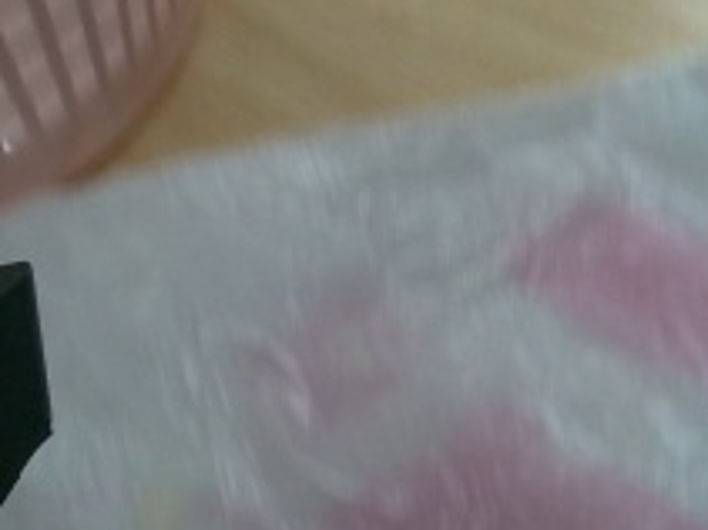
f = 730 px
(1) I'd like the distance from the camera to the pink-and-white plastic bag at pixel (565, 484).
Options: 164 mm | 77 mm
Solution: 164 mm
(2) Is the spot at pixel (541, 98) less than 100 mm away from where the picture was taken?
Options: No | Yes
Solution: No
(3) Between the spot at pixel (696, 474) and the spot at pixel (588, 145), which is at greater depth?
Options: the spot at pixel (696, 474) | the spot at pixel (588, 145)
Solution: the spot at pixel (588, 145)
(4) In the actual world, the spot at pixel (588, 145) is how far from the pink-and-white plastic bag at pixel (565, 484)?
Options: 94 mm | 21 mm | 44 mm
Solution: 94 mm
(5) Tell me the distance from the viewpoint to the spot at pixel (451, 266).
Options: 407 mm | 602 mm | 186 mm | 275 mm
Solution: 186 mm
